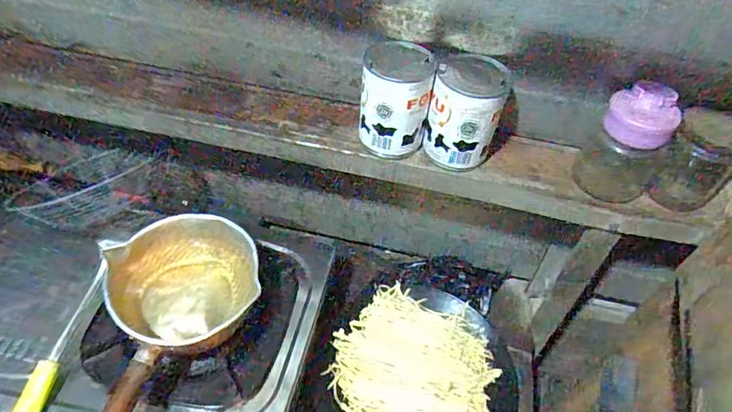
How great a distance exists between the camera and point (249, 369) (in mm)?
561

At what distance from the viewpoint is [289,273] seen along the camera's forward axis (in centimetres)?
64.2

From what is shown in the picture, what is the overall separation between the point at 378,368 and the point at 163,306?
290 millimetres

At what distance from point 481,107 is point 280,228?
0.404 meters

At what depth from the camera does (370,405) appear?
0.642 metres

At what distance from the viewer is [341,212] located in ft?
2.484

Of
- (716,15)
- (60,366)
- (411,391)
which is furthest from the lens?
(411,391)

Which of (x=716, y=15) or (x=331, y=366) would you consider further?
(x=331, y=366)

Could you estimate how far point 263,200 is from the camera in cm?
75.7

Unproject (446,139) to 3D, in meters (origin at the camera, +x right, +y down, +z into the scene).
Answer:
(0.084, -0.069, 0.523)

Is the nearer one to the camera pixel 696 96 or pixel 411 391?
pixel 696 96

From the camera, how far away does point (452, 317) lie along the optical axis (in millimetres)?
723

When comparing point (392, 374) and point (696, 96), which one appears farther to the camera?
point (392, 374)

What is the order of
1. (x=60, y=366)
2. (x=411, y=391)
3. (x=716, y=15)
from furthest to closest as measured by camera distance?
1. (x=411, y=391)
2. (x=60, y=366)
3. (x=716, y=15)

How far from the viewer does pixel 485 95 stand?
484 mm

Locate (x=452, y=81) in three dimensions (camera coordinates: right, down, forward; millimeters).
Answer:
(86, -124, 494)

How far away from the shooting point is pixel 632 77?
51.0 centimetres

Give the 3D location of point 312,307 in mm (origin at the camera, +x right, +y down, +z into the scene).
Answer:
(-67, 126, 618)

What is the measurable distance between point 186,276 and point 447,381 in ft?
1.174

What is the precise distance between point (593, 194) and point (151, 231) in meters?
0.508

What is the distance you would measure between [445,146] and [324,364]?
340 mm

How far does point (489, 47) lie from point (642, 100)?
15.4 cm

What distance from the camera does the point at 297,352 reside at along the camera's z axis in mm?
576
